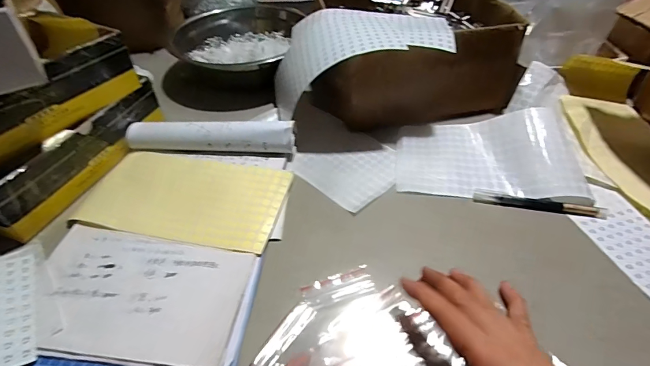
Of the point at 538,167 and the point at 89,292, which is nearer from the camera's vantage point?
the point at 89,292

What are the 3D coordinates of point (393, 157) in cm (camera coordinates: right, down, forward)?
(9.1, -3.3, 50.0)

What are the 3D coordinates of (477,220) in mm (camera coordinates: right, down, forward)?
(172, 42, 429)

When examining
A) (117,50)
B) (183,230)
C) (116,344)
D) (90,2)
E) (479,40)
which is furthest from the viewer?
(90,2)

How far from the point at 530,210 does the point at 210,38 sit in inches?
24.01

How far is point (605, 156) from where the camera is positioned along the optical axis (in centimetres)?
46.7

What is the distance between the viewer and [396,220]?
43.6cm

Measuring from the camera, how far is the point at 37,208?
0.413m

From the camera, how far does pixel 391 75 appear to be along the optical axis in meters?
0.517

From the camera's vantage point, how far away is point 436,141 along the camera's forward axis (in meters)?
0.501

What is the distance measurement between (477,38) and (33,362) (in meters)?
0.590

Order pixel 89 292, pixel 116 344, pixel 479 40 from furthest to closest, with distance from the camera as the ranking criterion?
pixel 479 40 → pixel 89 292 → pixel 116 344

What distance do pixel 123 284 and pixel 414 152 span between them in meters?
0.363

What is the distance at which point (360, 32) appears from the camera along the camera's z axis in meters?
0.479

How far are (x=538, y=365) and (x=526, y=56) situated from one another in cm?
48.5

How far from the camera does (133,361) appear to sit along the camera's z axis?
12.42 inches

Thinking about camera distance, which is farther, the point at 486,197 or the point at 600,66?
the point at 600,66

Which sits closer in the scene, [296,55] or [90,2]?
[296,55]

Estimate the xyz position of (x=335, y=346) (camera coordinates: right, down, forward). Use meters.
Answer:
(0.009, 0.140, 0.326)

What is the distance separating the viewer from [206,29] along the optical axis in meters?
0.671

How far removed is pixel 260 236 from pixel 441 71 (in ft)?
1.114

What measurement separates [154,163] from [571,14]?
0.586m

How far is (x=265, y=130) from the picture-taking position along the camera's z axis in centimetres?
47.8
